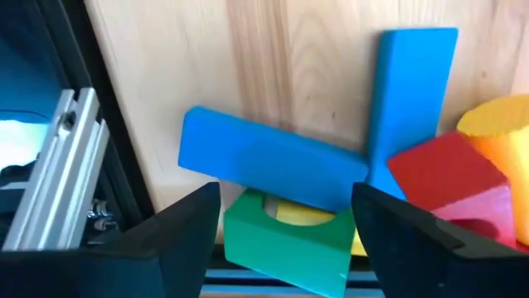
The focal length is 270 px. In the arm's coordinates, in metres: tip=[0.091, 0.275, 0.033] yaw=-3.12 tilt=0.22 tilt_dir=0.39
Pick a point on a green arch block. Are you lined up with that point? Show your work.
Green arch block: pixel (289, 239)
Where the gripper would land: (294, 171)
Error right in the image ≈ 0.002 m
Error up in the image ≈ -0.022 m
Image right, in the arm's axes = (cos(yaw), sin(yaw)) = (cos(-3.12), sin(-3.12)) = (-1.000, -0.022)
Image up, in the arm's axes = (-sin(yaw), cos(yaw)) = (0.022, -1.000)
Move = error right × image right + error up × image up = 0.002 × (-1.000, -0.022) + (-0.022) × (0.022, -1.000) = (-0.002, 0.022) m
Goal = tip + move = (0.091, 0.275) + (-0.002, 0.022) = (0.089, 0.297) m
Length of the move = √((-0.002)² + 0.022²) = 0.022 m
Lined up (within 0.02 m)? 0.022 ≥ 0.02, so no
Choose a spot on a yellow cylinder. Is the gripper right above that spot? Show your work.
Yellow cylinder: pixel (500, 136)
Where the gripper would land: (294, 171)
Error right in the image ≈ 0.075 m
Error up in the image ≈ 0.026 m
Image right, in the arm's axes = (cos(yaw), sin(yaw)) = (cos(-3.12), sin(-3.12)) = (-1.000, -0.022)
Image up, in the arm's axes = (-sin(yaw), cos(yaw)) = (0.022, -1.000)
Move = error right × image right + error up × image up = 0.075 × (-1.000, -0.022) + 0.026 × (0.022, -1.000) = (-0.074, -0.028) m
Goal = tip + move = (0.091, 0.275) + (-0.074, -0.028) = (0.017, 0.247) m
Length of the move = √((-0.074)² + (-0.028)²) = 0.079 m
Lined up (within 0.02 m)? 0.079 ≥ 0.02, so no
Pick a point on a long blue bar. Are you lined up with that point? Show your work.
Long blue bar: pixel (269, 170)
Where the gripper would land: (294, 171)
Error right in the image ≈ -0.012 m
Error up in the image ≈ -0.001 m
Image right, in the arm's axes = (cos(yaw), sin(yaw)) = (cos(-3.12), sin(-3.12)) = (-1.000, -0.022)
Image up, in the arm's axes = (-sin(yaw), cos(yaw)) = (0.022, -1.000)
Move = error right × image right + error up × image up = -0.012 × (-1.000, -0.022) + (-0.001) × (0.022, -1.000) = (0.012, 0.001) m
Goal = tip + move = (0.091, 0.275) + (0.012, 0.001) = (0.103, 0.276) m
Length of the move = √(0.012² + 0.001²) = 0.012 m
Lined up (within 0.02 m)? 0.012 < 0.02, so yes
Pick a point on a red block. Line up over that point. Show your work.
Red block: pixel (450, 186)
Where the gripper would land: (294, 171)
Error right in the image ≈ 0.056 m
Error up in the image ≈ 0.011 m (measured in the arm's xy plane; from this camera angle, the point appears below the landing spot)
Image right, in the arm's axes = (cos(yaw), sin(yaw)) = (cos(-3.12), sin(-3.12)) = (-1.000, -0.022)
Image up, in the arm's axes = (-sin(yaw), cos(yaw)) = (0.022, -1.000)
Move = error right × image right + error up × image up = 0.056 × (-1.000, -0.022) + 0.011 × (0.022, -1.000) = (-0.056, -0.012) m
Goal = tip + move = (0.091, 0.275) + (-0.056, -0.012) = (0.035, 0.263) m
Length of the move = √((-0.056)² + (-0.012)²) = 0.057 m
Already lined up (within 0.02 m)? 0.057 ≥ 0.02, so no
